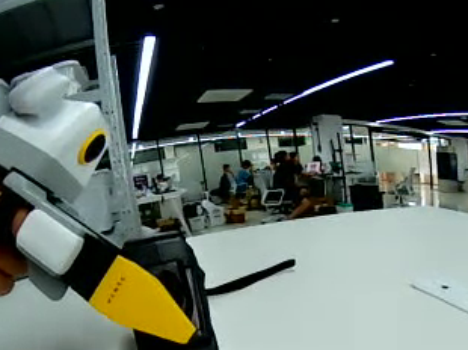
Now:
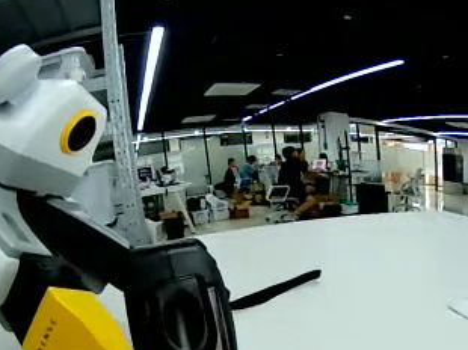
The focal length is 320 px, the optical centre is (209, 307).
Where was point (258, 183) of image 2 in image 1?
[254, 188]
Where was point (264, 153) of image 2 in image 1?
[259, 157]
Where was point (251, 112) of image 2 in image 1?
[244, 117]
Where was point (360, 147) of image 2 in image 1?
[354, 148]
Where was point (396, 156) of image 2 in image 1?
[390, 156]
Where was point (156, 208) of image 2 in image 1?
[153, 216]
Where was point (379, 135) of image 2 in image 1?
[373, 135]
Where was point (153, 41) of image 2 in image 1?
[145, 51]
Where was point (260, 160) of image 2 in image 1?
[255, 165]
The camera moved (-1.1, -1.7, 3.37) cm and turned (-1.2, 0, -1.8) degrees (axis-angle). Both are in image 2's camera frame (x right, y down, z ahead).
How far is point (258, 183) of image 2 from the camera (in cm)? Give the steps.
In image 1: (254, 188)
Lens distortion: too large to triangulate
Depth ≈ 530.4 cm
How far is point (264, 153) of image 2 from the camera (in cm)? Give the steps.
In image 1: (259, 157)
Lens distortion: too large to triangulate
Depth ≈ 535.7 cm
